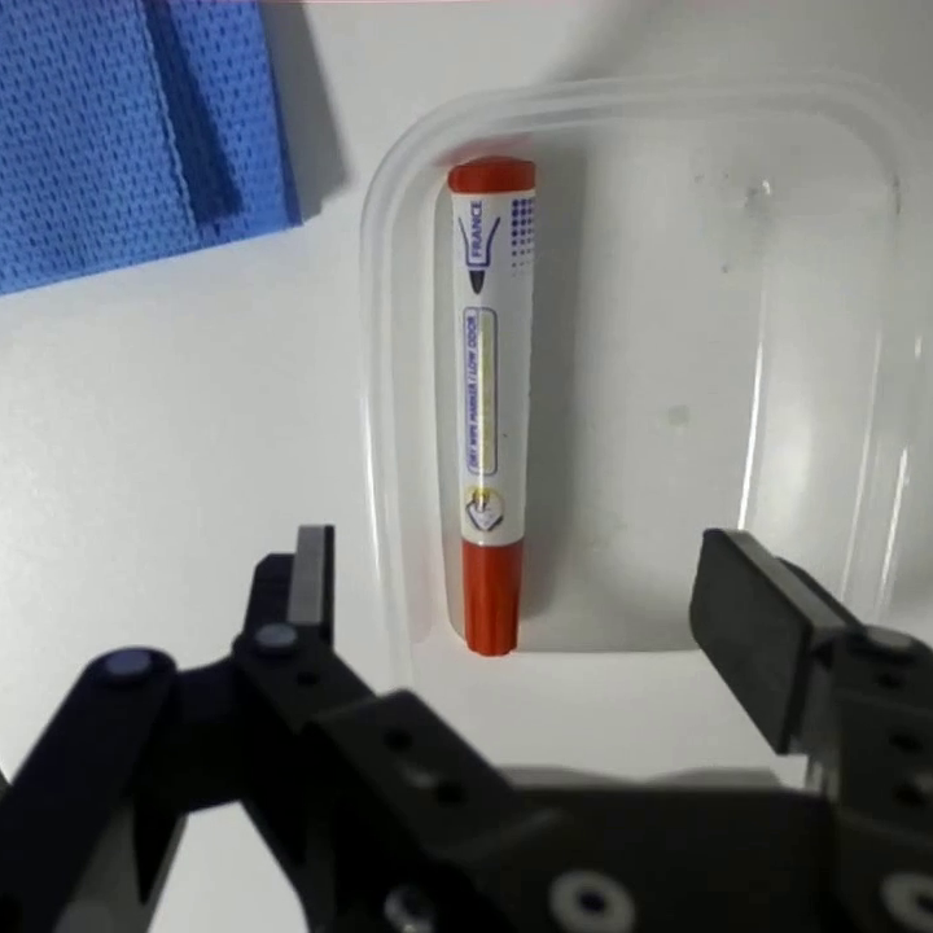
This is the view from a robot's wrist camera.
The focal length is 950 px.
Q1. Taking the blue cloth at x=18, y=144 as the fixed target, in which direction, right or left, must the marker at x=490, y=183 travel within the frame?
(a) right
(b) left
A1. b

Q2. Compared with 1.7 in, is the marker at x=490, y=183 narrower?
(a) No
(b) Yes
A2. b

